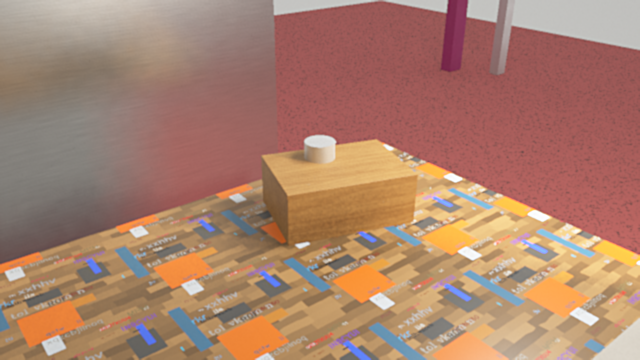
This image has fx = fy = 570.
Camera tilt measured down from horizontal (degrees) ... 27
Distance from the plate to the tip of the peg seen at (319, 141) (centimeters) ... 2.5
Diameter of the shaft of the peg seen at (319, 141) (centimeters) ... 4.4
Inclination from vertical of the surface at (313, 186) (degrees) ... 88
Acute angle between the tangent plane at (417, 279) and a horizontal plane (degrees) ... 0
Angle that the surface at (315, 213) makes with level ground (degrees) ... 90
